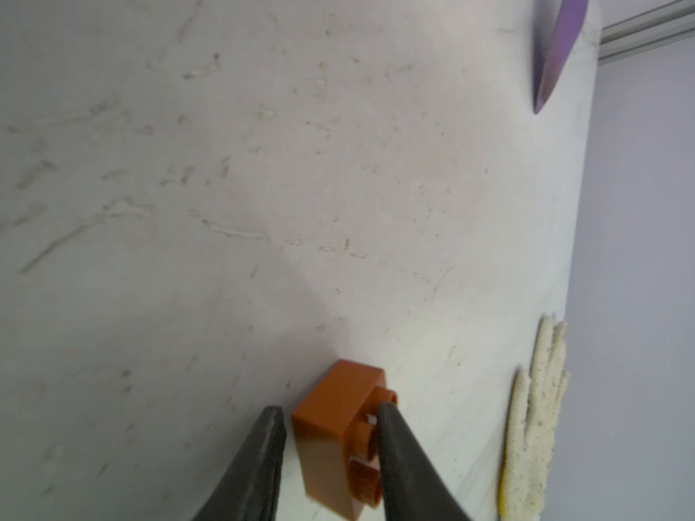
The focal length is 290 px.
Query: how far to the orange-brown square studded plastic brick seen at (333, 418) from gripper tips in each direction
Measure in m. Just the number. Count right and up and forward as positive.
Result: [0.001, 0.005, -0.003]
